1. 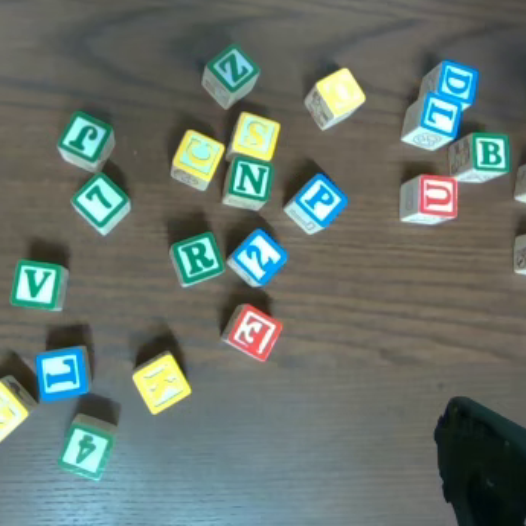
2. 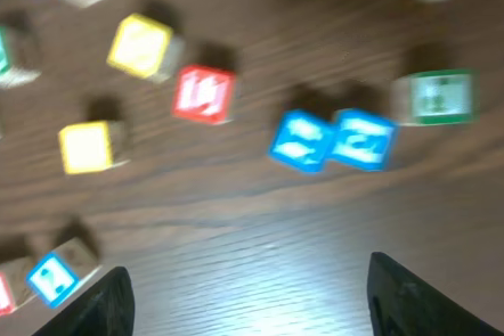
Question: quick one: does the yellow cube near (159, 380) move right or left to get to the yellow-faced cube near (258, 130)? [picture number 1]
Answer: Right.

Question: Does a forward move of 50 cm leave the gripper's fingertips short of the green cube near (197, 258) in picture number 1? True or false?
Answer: False.

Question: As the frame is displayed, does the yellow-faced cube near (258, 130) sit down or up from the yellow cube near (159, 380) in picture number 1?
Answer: Up.

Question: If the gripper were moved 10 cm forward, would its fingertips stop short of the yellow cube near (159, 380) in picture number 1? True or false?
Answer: True.

